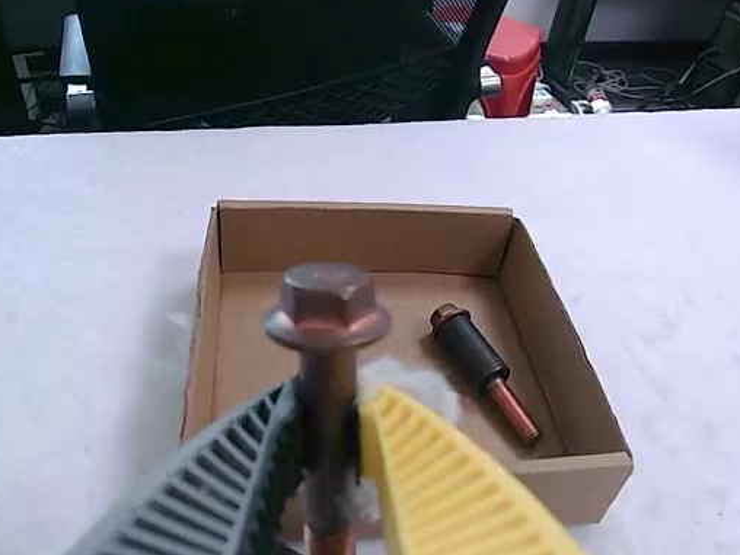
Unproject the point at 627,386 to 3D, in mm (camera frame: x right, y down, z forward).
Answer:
(127, 54, 329)

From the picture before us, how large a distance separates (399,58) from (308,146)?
34.0cm

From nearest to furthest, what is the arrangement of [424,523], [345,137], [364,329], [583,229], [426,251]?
[424,523], [364,329], [426,251], [583,229], [345,137]

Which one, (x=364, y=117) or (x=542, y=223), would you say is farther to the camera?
(x=364, y=117)

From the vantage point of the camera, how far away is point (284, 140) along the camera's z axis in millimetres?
480

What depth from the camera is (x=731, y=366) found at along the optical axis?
0.35 m

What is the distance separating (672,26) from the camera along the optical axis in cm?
222.6

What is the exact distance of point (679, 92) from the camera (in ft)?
6.99

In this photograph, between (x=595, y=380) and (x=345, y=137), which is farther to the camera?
(x=345, y=137)

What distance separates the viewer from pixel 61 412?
283 millimetres

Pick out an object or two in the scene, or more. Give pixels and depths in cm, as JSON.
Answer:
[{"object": "copper-coloured bolt", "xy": [327, 313], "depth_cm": 11.4}]

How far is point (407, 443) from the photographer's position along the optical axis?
0.11 metres

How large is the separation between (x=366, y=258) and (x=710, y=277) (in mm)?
213

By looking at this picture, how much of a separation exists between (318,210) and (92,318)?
0.411 feet

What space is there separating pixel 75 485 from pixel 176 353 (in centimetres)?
7.7

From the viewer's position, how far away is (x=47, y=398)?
0.945 feet

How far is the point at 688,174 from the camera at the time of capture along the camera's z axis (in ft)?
1.65

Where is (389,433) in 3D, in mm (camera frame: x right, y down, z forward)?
(3, 27, 113)
